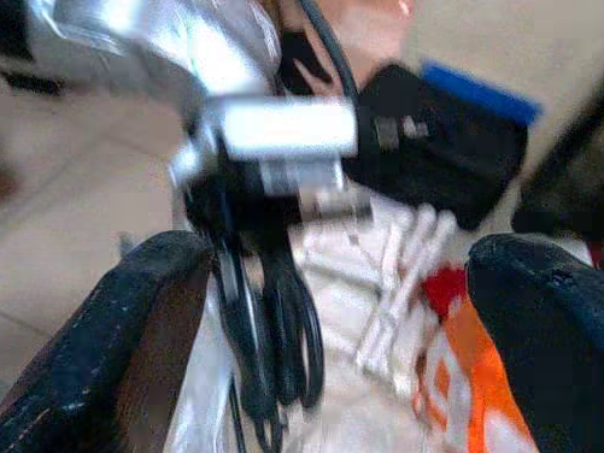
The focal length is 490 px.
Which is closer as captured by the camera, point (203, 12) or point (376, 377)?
point (203, 12)

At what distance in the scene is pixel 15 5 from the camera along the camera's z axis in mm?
247

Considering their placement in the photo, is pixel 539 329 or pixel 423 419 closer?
pixel 539 329

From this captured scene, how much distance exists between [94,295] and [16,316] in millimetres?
1063

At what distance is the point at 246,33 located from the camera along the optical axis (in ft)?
0.892

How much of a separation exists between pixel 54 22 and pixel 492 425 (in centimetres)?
86.3

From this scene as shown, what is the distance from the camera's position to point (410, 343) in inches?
41.30

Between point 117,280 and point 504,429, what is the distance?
2.918 feet

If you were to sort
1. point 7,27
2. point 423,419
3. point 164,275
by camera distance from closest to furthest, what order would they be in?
1. point 164,275
2. point 7,27
3. point 423,419

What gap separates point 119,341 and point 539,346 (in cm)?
6.5

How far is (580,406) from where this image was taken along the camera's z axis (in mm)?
71

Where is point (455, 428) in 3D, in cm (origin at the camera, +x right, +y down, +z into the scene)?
(28.1, 37.1, 90.6)

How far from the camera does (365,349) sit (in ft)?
3.337

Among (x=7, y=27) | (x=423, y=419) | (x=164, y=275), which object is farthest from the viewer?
(x=423, y=419)

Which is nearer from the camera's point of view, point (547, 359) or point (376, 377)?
point (547, 359)

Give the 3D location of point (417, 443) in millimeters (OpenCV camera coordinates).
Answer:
(220, 414, 938)

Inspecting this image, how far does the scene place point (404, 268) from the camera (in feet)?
3.678

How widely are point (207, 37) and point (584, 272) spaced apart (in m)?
0.231

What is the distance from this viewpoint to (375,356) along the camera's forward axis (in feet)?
3.323

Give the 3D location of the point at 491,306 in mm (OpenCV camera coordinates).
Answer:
(37, 16, 97)

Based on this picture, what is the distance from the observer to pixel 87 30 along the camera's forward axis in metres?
0.249

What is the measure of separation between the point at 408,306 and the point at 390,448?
0.289 m

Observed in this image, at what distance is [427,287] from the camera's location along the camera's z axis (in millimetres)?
1096
